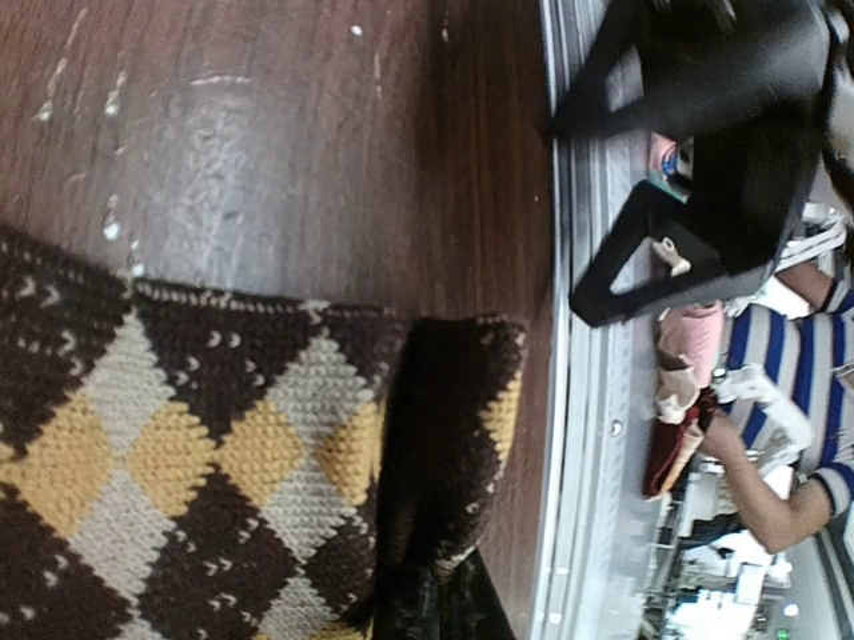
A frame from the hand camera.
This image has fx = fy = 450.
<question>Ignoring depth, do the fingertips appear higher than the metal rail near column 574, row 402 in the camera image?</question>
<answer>No.</answer>
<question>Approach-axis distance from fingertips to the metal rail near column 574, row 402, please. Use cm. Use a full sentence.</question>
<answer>Only counting the approach direction, the metal rail near column 574, row 402 is forward of the fingertip plane by 9.6 centimetres.</answer>
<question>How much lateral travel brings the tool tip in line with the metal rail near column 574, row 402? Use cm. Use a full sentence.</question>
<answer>Compared with the fingertips, the metal rail near column 574, row 402 sits off to the side by 5.7 centimetres to the right.</answer>
